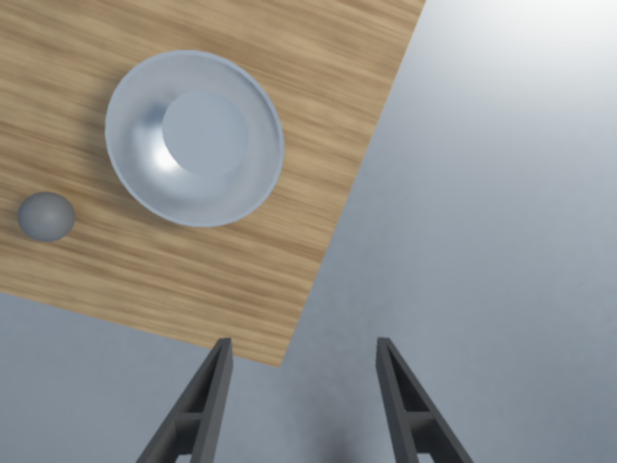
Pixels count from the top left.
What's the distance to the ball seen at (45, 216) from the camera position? Approximately 36.7 cm.
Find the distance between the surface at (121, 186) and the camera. That's 39.7 cm.
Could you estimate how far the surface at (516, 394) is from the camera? Close to 49.4 cm.
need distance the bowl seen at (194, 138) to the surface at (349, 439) 37.7 cm or so.
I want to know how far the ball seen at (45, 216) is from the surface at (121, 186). Just about 6.4 cm.
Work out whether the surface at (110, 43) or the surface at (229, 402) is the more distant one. The surface at (229, 402) is deeper.
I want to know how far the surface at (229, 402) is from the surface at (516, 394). approx 31.4 cm
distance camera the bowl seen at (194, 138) It's roughly 37.5 cm from the lens.
